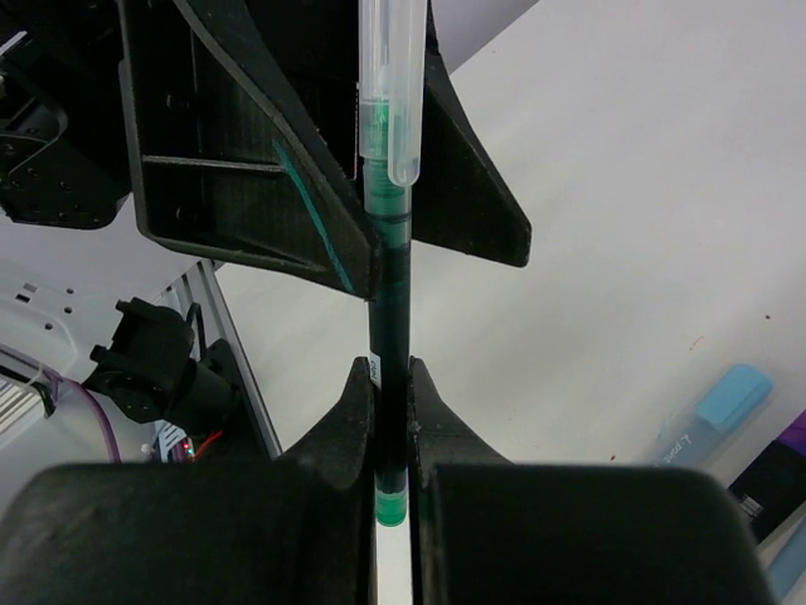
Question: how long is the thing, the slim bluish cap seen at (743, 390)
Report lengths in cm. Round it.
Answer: approx. 4cm

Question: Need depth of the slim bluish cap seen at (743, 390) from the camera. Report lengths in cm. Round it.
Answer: approx. 29cm

